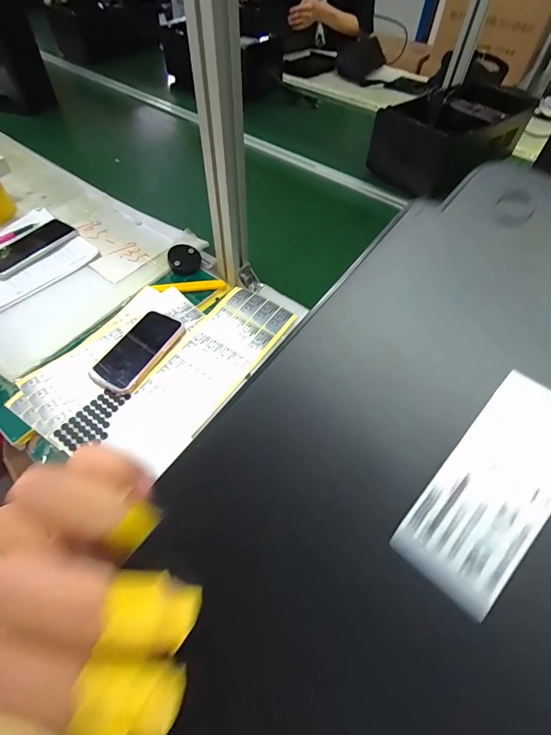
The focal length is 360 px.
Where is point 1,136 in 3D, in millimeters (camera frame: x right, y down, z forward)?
(-761, -642, 1004)

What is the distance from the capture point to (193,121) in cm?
109.0

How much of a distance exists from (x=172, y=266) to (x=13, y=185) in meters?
0.47

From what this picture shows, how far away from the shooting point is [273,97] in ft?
3.67

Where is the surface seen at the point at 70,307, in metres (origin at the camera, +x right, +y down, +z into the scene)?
(-0.354, -0.104, 0.625)

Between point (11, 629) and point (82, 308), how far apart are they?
610mm

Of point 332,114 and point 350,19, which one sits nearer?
point 332,114

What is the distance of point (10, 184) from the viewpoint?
78.7 cm

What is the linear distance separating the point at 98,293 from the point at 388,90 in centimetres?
123.4

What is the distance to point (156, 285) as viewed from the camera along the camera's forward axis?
0.64m

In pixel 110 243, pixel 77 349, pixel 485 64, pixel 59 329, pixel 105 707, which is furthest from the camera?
pixel 485 64

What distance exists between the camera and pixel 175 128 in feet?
3.69

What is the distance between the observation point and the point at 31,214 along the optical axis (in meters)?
0.74

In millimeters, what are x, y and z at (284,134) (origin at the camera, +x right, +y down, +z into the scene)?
(29, -744, 1152)

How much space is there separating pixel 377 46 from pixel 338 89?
423 millimetres

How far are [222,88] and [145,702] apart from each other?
0.52 m

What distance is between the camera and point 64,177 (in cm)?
83.4

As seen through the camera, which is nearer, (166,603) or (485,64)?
(166,603)

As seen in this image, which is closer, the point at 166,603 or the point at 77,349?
the point at 166,603

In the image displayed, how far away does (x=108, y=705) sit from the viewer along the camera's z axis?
7.9 centimetres

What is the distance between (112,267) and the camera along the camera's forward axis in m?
0.66

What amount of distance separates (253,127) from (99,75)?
68.8 cm

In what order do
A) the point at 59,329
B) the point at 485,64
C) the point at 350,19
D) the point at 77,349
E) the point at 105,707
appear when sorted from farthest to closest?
the point at 350,19 > the point at 485,64 > the point at 59,329 > the point at 77,349 > the point at 105,707
